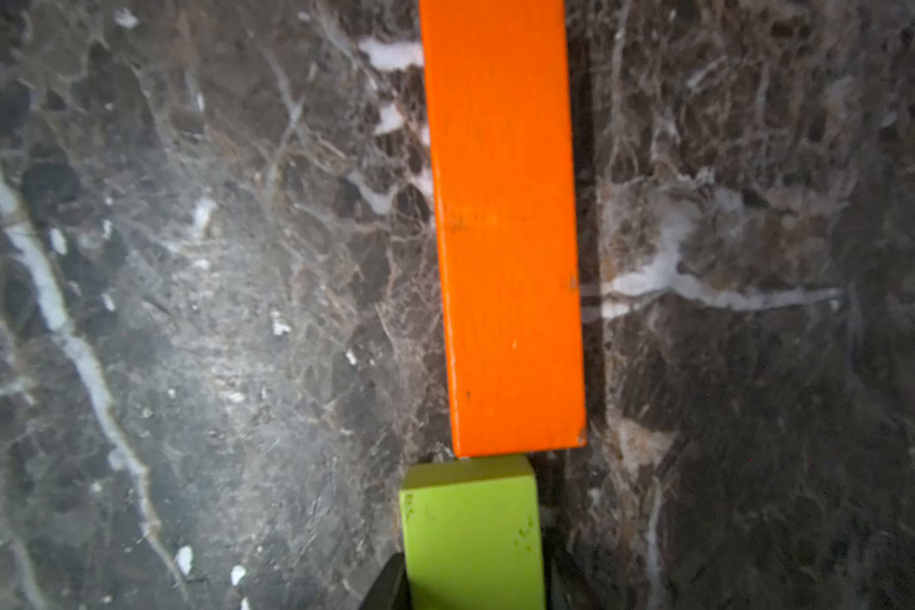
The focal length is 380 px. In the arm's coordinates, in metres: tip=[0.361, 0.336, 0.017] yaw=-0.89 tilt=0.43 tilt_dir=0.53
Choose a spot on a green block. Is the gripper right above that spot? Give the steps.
Green block: pixel (470, 520)
Where the gripper would land: (477, 568)
Offset right in the picture ≈ -0.003 m
Offset up in the picture ≈ 0.018 m
Picture right, in the arm's axes = (cos(yaw), sin(yaw)) = (cos(-0.89), sin(-0.89)) = (0.629, -0.777)
Picture up, in the arm's axes = (-sin(yaw), cos(yaw)) = (0.777, 0.629)
Move = offset right * picture right + offset up * picture up = -0.003 * (0.629, -0.777) + 0.018 * (0.777, 0.629) = (0.012, 0.014) m
Goal = tip + move = (0.361, 0.336) + (0.012, 0.014) = (0.373, 0.350) m
Distance to move = sqrt(0.012^2 + 0.014^2) = 0.018 m
Lined up (within 0.02 m)? 0.018 < 0.02, so yes
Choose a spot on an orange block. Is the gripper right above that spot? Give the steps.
Orange block: pixel (493, 44)
Where the gripper would land: (477, 568)
Offset right in the picture ≈ 0.001 m
Offset up in the picture ≈ 0.107 m
Picture right, in the arm's axes = (cos(yaw), sin(yaw)) = (cos(-0.89), sin(-0.89)) = (0.629, -0.777)
Picture up, in the arm's axes = (-sin(yaw), cos(yaw)) = (0.777, 0.629)
Move = offset right * picture right + offset up * picture up = 0.001 * (0.629, -0.777) + 0.107 * (0.777, 0.629) = (0.084, 0.067) m
Goal = tip + move = (0.361, 0.336) + (0.084, 0.067) = (0.445, 0.403) m
Distance to move = sqrt(0.084^2 + 0.067^2) = 0.107 m
Lined up (within 0.02 m)? 0.107 >= 0.02, so no
